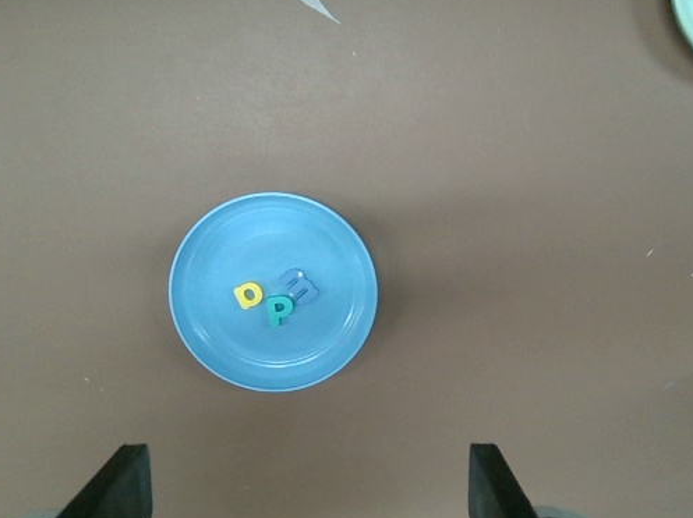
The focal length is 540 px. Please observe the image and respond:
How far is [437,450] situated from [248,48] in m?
0.457

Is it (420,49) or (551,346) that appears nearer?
(420,49)

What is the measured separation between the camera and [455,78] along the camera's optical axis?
20.20 inches

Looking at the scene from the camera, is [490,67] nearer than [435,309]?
Yes

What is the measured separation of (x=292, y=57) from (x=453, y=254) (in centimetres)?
24.7

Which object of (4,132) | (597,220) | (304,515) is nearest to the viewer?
(4,132)

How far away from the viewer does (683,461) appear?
0.614 meters

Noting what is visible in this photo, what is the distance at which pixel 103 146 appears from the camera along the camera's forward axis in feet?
1.659

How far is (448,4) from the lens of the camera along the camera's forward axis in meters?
0.499

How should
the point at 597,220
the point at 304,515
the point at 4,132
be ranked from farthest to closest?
the point at 304,515
the point at 597,220
the point at 4,132

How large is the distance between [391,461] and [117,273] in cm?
34.8

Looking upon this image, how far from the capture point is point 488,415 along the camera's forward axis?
587mm

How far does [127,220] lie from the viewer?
52.1 centimetres

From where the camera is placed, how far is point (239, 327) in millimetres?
539

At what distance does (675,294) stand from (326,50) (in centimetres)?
44.2

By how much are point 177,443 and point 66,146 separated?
32.0 centimetres

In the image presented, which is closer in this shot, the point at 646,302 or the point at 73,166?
the point at 73,166

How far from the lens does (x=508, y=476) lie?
0.130 m

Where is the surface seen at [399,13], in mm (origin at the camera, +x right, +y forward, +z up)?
(49, 498, 229)

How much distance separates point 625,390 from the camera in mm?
591

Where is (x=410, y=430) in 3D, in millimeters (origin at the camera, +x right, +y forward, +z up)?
(69, 585, -186)

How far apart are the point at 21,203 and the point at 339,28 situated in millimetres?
344

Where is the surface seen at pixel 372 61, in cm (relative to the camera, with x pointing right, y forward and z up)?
(2.5, 50.5, 18.6)
